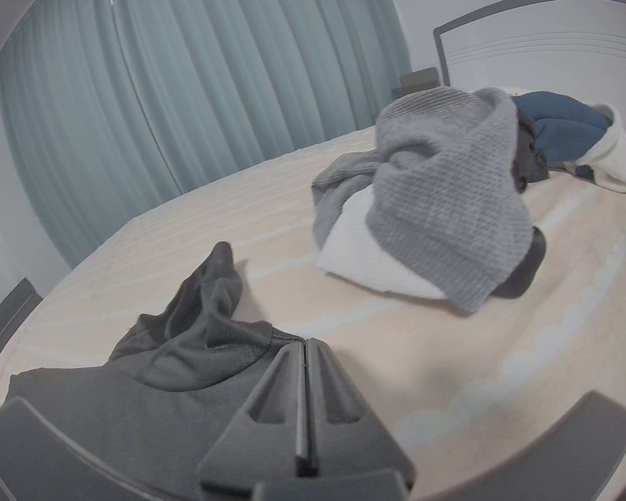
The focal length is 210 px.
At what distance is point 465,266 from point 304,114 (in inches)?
51.15

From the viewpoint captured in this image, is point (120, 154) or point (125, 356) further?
point (120, 154)

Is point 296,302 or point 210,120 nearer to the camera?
point 296,302

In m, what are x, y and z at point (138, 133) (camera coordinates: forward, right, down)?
(0.965, -1.144, -0.760)

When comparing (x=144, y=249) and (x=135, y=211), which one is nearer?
(x=144, y=249)

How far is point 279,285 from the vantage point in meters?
0.177

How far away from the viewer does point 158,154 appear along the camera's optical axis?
3.472 ft

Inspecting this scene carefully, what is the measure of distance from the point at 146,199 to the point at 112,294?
1322 millimetres

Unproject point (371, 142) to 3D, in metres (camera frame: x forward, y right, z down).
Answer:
(0.617, 0.195, -0.348)

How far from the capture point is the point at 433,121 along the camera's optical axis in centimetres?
12.9

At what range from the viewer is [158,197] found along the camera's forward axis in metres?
1.190

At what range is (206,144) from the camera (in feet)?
3.538

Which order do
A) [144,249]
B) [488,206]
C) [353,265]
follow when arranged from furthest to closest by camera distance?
1. [144,249]
2. [353,265]
3. [488,206]

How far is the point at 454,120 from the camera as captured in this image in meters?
0.122

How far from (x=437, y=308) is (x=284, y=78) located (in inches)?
53.43

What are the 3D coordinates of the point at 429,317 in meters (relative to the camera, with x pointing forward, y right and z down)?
(0.115, 0.071, 0.041)

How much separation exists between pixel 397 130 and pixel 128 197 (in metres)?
1.769

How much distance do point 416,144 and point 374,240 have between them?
0.069 meters

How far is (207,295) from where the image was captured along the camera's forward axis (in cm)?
14.4

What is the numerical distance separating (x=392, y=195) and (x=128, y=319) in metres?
0.311

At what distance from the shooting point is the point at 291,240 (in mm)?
233

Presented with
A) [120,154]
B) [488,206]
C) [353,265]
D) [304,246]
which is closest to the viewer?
[488,206]

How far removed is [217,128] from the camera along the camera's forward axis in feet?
3.428
